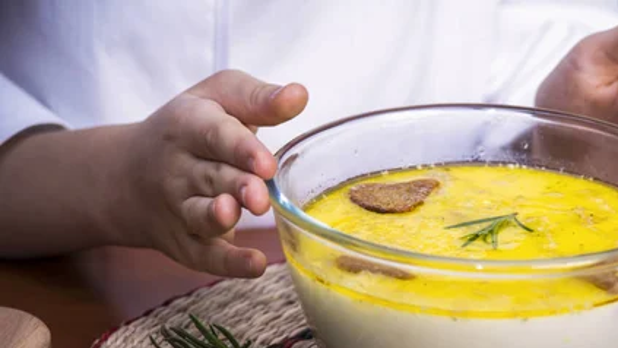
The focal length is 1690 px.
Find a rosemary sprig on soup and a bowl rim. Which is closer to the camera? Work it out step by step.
Rosemary sprig on soup: pixel (488, 228), depth ≈ 83.4 cm
Bowl rim: pixel (498, 265), depth ≈ 75.2 cm
Compare the depths: 75.2 < 83.4
Closer to the camera: bowl rim
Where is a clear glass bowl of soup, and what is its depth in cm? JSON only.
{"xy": [482, 256], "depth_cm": 81.0}
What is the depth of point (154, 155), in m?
0.934
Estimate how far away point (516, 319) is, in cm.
76.6
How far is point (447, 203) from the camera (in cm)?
89.1
